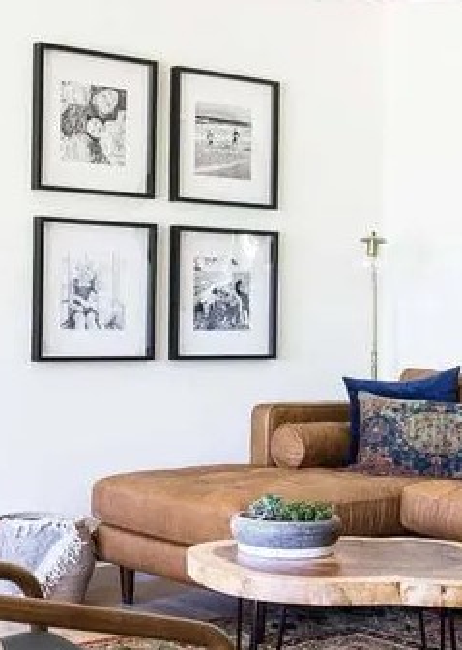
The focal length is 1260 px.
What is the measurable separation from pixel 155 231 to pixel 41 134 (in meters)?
0.65

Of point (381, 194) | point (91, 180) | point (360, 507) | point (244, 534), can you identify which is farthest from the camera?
point (381, 194)

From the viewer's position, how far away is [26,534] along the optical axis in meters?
4.49

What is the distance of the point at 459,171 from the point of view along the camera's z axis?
578 cm

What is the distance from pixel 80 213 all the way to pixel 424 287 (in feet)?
5.88

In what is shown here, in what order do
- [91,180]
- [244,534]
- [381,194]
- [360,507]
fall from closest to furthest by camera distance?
[244,534], [360,507], [91,180], [381,194]

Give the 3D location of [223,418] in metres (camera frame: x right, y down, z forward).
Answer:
(-0.03, 0.41, 5.51)

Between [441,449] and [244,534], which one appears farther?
[441,449]

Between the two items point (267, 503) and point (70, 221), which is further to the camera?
point (70, 221)

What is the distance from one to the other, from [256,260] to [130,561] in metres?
1.61

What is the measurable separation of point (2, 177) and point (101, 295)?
632 mm

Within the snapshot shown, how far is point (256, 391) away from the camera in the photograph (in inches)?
222

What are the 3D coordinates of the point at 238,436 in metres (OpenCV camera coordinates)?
(0.03, 0.49, 5.58)

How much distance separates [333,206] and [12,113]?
1707 mm

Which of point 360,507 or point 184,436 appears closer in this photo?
point 360,507

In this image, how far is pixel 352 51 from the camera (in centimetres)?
594

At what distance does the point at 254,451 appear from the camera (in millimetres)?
5086

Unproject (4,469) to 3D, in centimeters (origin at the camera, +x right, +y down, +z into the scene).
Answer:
(-87, 55, 482)

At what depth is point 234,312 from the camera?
18.1ft

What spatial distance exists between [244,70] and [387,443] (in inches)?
71.8

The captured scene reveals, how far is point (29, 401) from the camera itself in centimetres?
489

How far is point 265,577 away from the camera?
2.93 meters

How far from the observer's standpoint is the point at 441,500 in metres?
4.27
